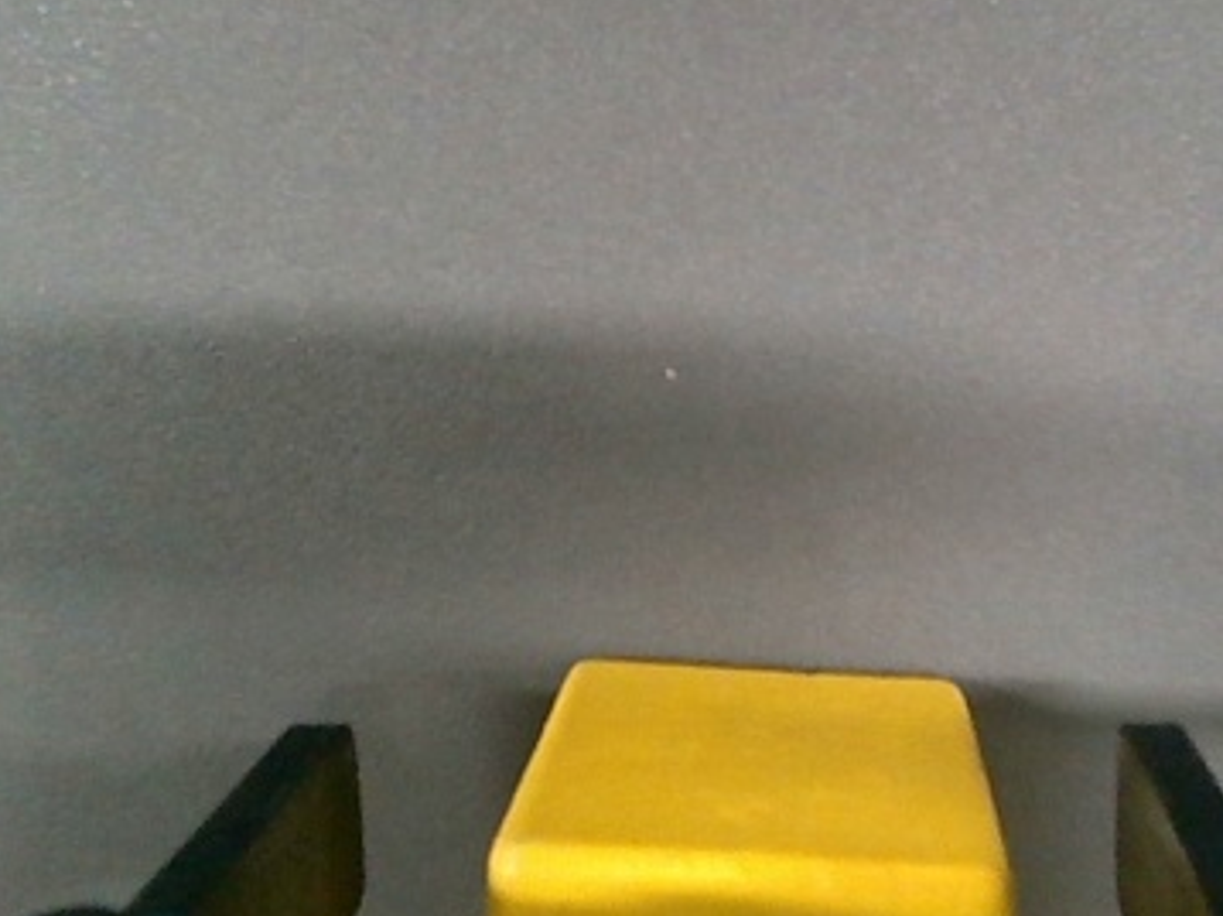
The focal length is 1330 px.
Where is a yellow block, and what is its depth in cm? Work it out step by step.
Location: (746, 880)
Opposite edges: (490, 892), (1009, 892)
Size in pixels = 1009 - 490 = 519 px
True size ≈ 4.7 cm
Distance = focal length × true size / size in pixels = 1330 × 4.7 / 519 = 12.0 cm
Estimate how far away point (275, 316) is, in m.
0.164
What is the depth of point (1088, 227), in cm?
16.5
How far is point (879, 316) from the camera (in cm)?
16.5
